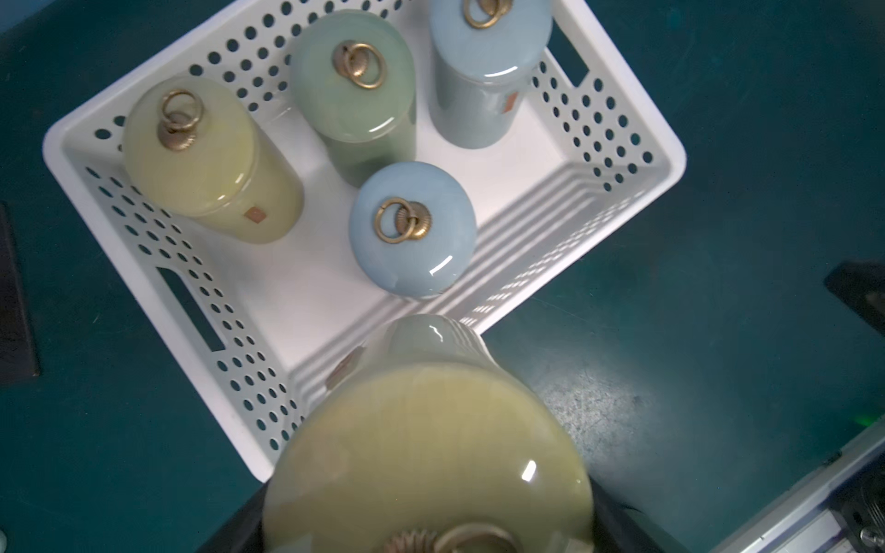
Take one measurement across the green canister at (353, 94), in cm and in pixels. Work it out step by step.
Physical size: about 7.4 cm
Edges: (305, 118), (414, 66)
Size in the image = sqrt((414 - 305)^2 + (118 - 66)^2) = 121 px
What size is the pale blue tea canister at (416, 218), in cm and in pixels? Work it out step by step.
Physical size: about 7.7 cm
Edges: (392, 292), (434, 165)
Size in the image = sqrt((434 - 392)^2 + (292 - 165)^2) = 134 px
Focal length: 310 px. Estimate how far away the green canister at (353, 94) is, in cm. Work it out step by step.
Distance = focal length * physical size / size in the image = 310 * 7.4 / 121 = 19.0 cm
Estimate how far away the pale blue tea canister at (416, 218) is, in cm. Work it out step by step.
Distance = focal length * physical size / size in the image = 310 * 7.7 / 134 = 17.8 cm
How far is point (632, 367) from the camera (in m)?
0.28
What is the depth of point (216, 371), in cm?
19.4
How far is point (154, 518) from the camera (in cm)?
26.5
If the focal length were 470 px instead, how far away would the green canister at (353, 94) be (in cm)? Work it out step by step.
Distance = focal length * physical size / size in the image = 470 * 7.4 / 121 = 28.7 cm
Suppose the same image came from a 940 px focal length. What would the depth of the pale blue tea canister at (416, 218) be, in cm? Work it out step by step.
Distance = focal length * physical size / size in the image = 940 * 7.7 / 134 = 54.0 cm
